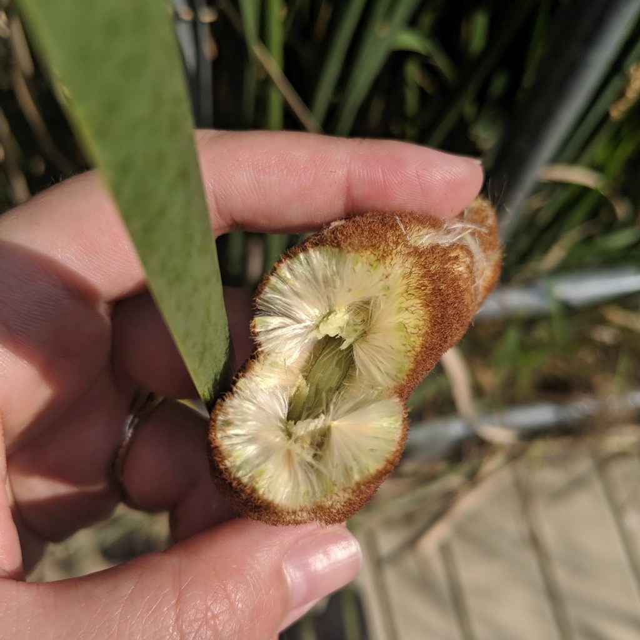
Say which is nearer to the lens: the cattail plant seen at x=345, y=360 or pixel x=80, y=366.
=> the cattail plant seen at x=345, y=360
Find the distance between pixel x=7, y=280 and the camera. I need it in meters.
=> 0.193 m
Let me know the depth of pixel x=603, y=0. I need it in meters.
=> 0.185 m
What is the Euclidean distance between the cattail plant seen at x=345, y=360 and pixel x=603, y=0? I need it in meters.
=> 0.097 m
Find the distance between pixel x=605, y=17 and the camera. I need it in meters.
=> 0.187 m
